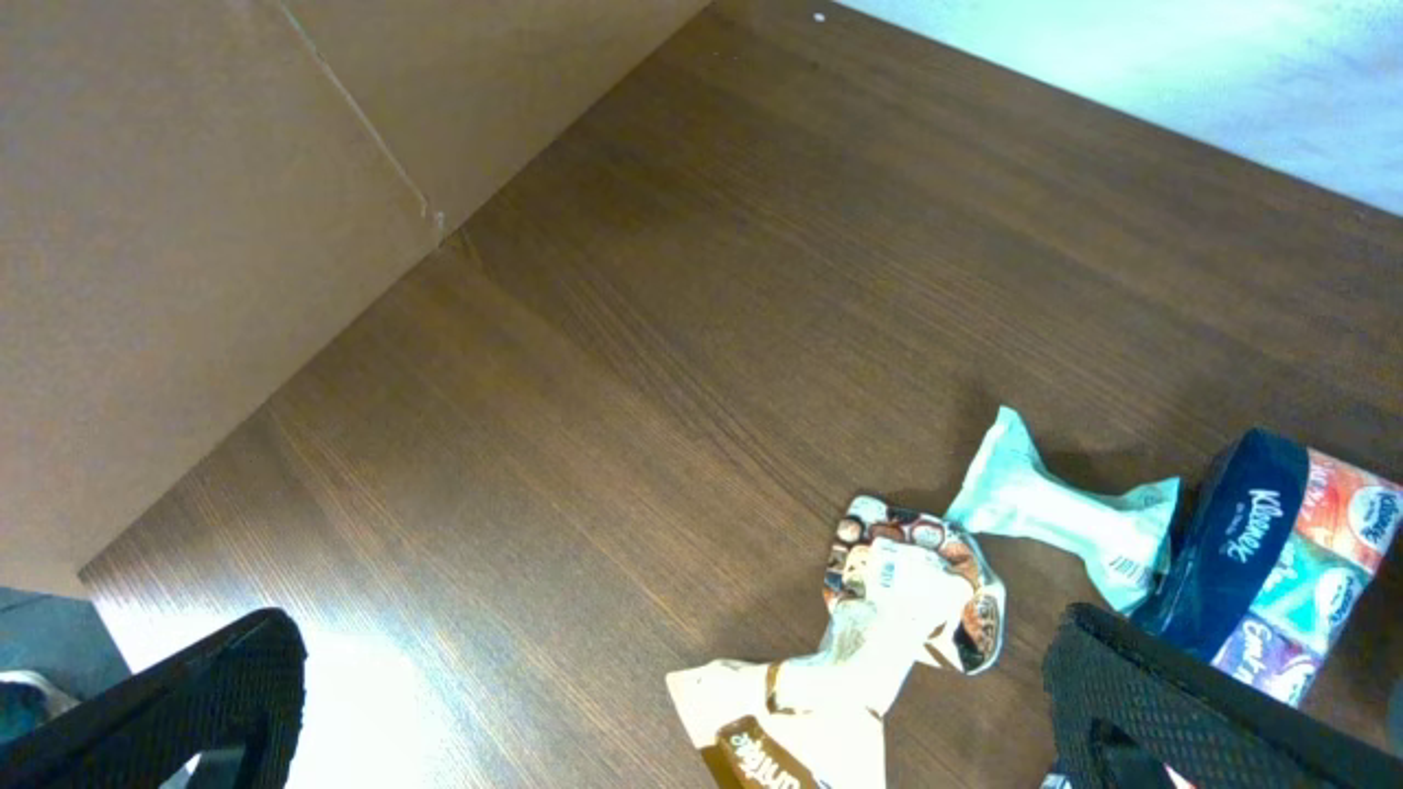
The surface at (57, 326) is 15.6cm above the table.
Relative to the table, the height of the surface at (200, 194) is 16.5cm.
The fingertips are 35.4cm off the table.
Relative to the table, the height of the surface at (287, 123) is 16.6cm.
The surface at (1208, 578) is 5.3cm above the table.
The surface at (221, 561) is 0.0cm above the table.
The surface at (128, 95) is 23.3cm above the table.
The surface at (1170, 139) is 0.0cm above the table.
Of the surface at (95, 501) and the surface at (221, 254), the surface at (95, 501) is lower.
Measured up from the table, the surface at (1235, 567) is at 6.0cm.
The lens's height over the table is 45.2cm.
